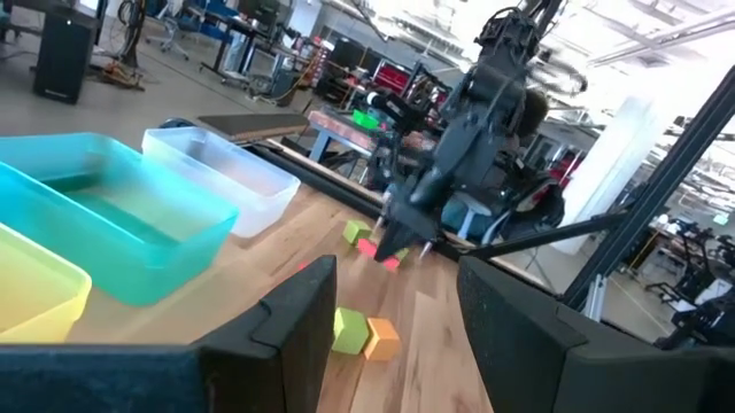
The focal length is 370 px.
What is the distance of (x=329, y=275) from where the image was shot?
0.295 feet

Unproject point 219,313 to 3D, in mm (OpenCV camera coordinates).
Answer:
(-136, 95, 337)

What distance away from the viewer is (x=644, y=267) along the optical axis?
3.90 m

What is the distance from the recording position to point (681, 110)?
139.61 inches

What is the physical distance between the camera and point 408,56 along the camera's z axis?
171.23 inches

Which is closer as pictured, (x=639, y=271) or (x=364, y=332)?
(x=364, y=332)

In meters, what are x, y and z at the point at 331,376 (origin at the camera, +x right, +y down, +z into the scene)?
(-0.034, 0.147, 0.327)

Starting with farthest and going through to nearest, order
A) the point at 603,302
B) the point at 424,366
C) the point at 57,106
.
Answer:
1. the point at 57,106
2. the point at 603,302
3. the point at 424,366

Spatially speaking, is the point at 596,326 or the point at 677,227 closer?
the point at 596,326

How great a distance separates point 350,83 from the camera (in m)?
4.44

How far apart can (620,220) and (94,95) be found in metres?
3.54

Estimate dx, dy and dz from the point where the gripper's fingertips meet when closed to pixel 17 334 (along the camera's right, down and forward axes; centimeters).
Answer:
(-18.2, 4.2, 7.1)

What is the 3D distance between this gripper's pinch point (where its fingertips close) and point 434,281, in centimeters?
53.0

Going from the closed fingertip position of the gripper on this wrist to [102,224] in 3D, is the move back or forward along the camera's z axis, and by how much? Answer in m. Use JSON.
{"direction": "forward", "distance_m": 0.161}

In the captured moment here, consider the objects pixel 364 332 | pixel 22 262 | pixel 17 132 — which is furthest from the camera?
pixel 17 132

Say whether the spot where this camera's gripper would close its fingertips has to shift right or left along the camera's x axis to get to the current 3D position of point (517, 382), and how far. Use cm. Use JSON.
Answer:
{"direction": "right", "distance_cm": 2.0}

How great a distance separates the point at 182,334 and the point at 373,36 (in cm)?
458.6

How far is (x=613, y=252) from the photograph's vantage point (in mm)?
695

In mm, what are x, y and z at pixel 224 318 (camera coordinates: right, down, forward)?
(-131, 98, 335)

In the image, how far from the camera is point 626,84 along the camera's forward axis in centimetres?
408.2

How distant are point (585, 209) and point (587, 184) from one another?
0.27 meters

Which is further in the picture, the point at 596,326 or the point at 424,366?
the point at 424,366

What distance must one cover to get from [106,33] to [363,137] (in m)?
3.70

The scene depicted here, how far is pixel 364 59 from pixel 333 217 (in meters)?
4.13

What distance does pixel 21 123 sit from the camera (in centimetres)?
210.3

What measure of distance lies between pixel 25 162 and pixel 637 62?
504.2 centimetres

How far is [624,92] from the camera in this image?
13.507 ft
